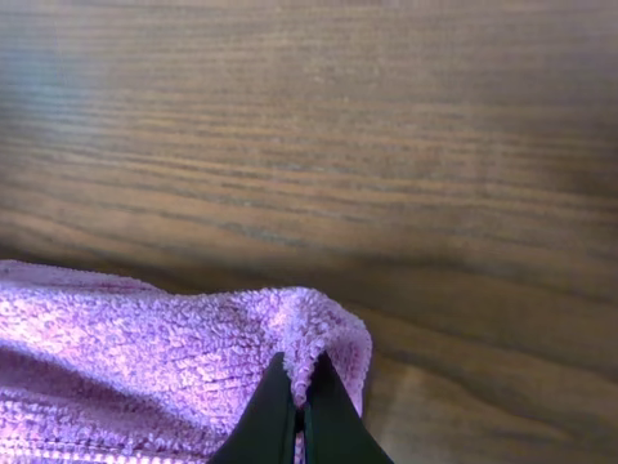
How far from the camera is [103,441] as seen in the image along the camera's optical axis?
0.510ft

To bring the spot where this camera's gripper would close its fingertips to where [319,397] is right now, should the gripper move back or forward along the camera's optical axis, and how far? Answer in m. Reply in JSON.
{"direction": "back", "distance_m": 0.023}

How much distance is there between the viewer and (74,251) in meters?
0.197

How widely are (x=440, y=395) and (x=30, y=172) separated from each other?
0.747 ft

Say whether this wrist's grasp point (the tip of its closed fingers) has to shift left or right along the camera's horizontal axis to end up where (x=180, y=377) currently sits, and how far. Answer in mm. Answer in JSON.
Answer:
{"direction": "left", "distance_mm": 45}

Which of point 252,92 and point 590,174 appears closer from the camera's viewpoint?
point 590,174

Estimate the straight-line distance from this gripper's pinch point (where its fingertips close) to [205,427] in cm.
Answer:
8.1

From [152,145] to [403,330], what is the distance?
0.150 meters

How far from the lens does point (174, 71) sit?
0.734 ft

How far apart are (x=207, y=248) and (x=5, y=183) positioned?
0.129 meters

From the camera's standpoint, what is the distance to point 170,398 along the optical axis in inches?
6.23

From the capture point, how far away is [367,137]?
18.8 cm

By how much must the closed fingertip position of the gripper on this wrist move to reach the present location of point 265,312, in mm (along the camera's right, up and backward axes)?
(-13, 4, -63)

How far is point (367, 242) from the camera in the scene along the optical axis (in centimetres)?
17.2

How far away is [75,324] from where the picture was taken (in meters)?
0.167

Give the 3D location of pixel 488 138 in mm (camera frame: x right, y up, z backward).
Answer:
(75, 39, -177)

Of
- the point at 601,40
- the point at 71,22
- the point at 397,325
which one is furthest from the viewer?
the point at 71,22

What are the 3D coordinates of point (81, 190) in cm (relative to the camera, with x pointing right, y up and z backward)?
(-11.6, 2.1, -20.8)

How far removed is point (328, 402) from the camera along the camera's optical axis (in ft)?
0.231

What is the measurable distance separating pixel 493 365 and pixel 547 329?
0.076 ft

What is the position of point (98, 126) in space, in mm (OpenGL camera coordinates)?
(-114, 57, -221)

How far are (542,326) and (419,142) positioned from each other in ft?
0.285

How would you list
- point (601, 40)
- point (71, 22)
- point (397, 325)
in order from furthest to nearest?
point (71, 22) > point (601, 40) > point (397, 325)

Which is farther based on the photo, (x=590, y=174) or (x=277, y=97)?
(x=277, y=97)

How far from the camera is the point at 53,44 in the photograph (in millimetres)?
251

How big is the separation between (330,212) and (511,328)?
0.082m

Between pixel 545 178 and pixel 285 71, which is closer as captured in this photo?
pixel 545 178
